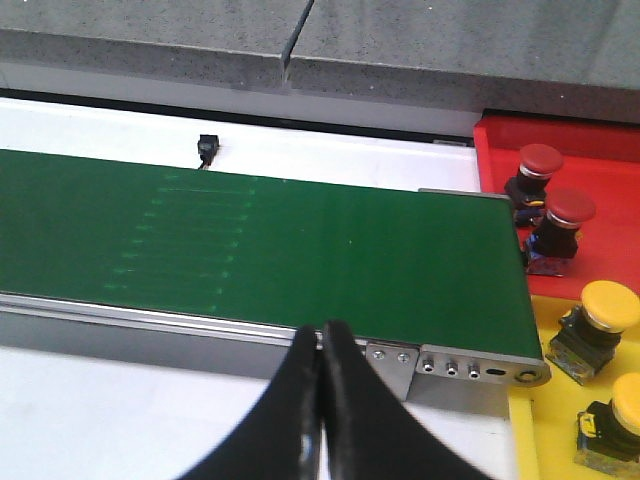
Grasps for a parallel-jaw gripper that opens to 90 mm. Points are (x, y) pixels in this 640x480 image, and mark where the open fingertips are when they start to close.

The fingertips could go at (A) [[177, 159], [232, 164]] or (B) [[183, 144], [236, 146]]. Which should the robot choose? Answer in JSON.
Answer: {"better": "B", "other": "slips"}

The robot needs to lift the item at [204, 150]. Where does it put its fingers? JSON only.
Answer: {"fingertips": [[191, 142], [218, 160]]}

